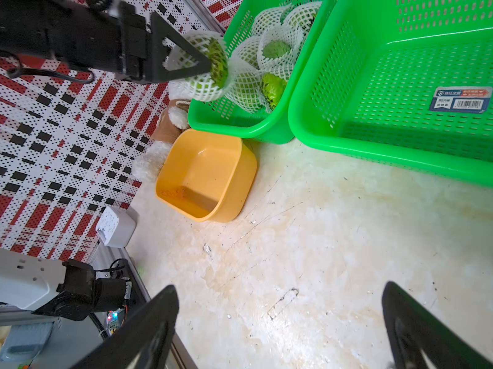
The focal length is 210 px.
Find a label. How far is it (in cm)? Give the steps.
Pixel: (467, 99)
Endpoints: (460, 112), (461, 86)
Apparent span = √((461 − 460)² + (112 − 86)²) = 26 px
Real span ≈ 3.4 cm
Distance = focal length × real span / apparent span = 210 × 3.4 / 26 = 27.5 cm
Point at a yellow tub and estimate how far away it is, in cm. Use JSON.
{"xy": [206, 176], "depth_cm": 48.4}
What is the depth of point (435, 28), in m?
0.293
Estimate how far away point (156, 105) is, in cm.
71.5
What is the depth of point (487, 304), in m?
0.189
